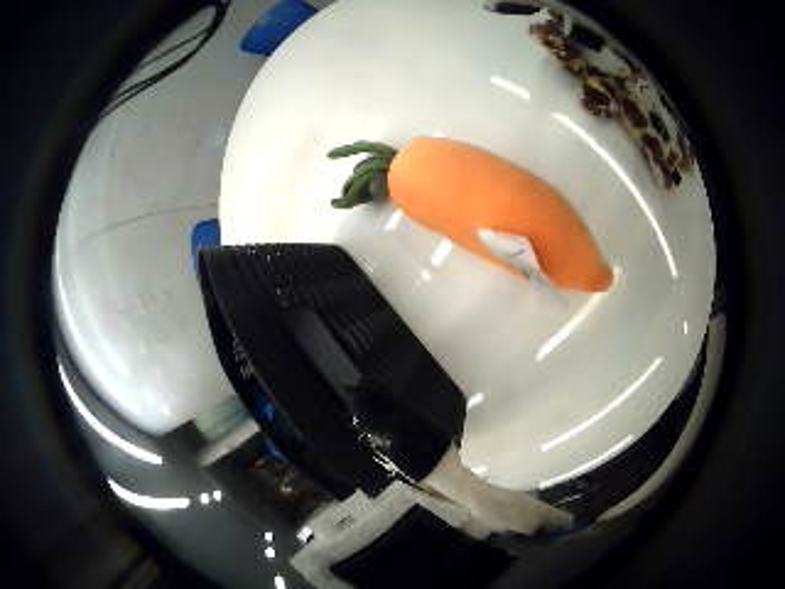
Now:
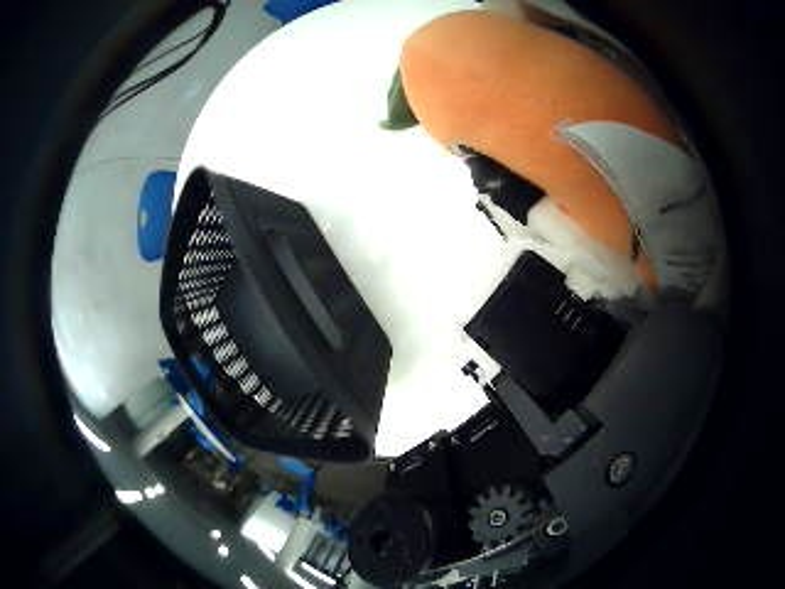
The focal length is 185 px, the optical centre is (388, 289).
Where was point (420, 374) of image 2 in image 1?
[496, 427]
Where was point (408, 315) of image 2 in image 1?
[483, 370]
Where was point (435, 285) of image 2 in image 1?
[516, 335]
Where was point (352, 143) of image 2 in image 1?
hidden
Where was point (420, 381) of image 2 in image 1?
[496, 433]
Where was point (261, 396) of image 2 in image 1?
hidden
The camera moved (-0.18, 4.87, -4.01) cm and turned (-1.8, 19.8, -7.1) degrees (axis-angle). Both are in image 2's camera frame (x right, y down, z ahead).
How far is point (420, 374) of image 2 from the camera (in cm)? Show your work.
In image 1: (496, 427)
Lens distortion: too large to triangulate
Depth ≈ 23.7 cm
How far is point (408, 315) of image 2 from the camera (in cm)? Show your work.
In image 1: (483, 370)
Lens distortion: too large to triangulate
Depth ≈ 22.0 cm
